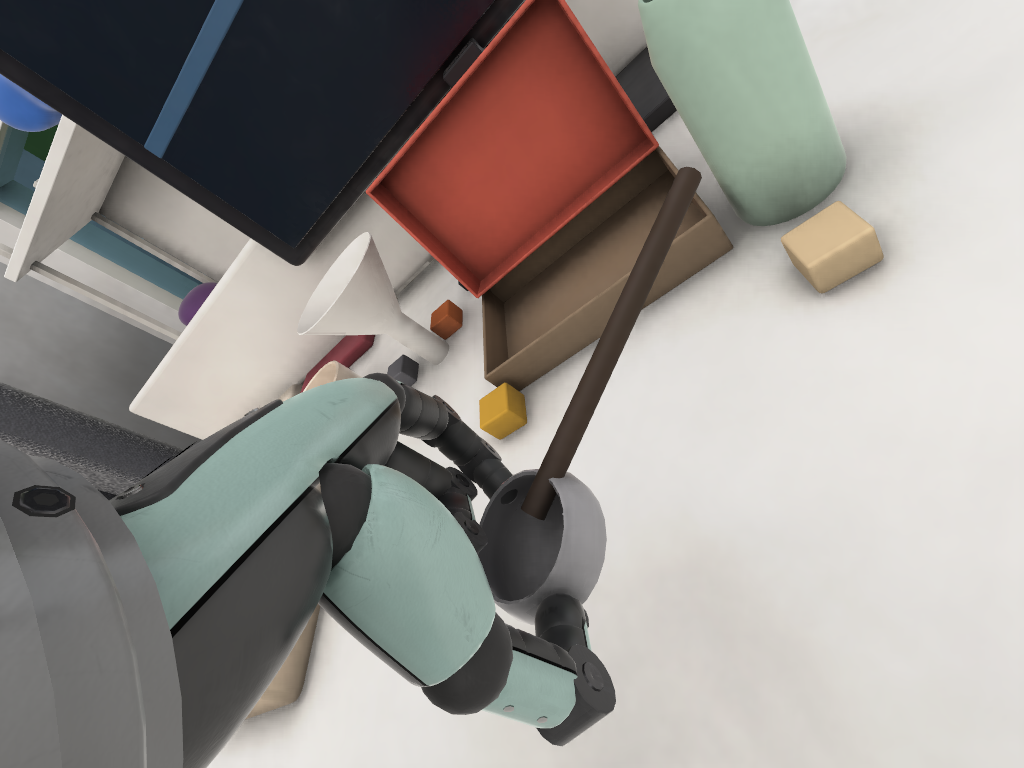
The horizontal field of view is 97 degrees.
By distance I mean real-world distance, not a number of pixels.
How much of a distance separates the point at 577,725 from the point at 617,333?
0.099 meters

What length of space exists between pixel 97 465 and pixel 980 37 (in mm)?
1513

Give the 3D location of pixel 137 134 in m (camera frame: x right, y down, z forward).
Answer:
(-0.359, -0.239, 0.436)

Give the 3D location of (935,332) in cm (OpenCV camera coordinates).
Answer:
(16.5, -2.0, 17.7)

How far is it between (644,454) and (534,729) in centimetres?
14.0

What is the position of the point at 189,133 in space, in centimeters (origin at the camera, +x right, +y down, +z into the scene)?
(-31.1, -24.1, 43.8)

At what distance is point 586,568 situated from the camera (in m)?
0.121

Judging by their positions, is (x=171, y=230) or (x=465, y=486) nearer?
(x=465, y=486)

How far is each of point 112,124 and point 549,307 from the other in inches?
17.71

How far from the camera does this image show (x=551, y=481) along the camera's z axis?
0.133 metres

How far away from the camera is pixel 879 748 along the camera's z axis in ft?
0.443

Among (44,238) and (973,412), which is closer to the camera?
(973,412)

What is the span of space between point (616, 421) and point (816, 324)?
0.358 feet

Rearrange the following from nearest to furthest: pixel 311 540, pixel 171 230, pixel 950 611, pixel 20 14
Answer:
pixel 311 540 < pixel 950 611 < pixel 20 14 < pixel 171 230

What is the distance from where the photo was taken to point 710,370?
239mm

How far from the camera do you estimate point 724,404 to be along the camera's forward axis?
22.4 cm

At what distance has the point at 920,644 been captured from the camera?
0.458 ft

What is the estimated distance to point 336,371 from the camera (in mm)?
506

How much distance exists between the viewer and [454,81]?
0.415 meters

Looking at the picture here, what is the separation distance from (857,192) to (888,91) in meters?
0.071

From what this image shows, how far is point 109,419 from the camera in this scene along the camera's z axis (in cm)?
230.0

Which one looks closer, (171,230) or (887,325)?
(887,325)

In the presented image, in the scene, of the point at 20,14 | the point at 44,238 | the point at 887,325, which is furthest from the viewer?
the point at 44,238
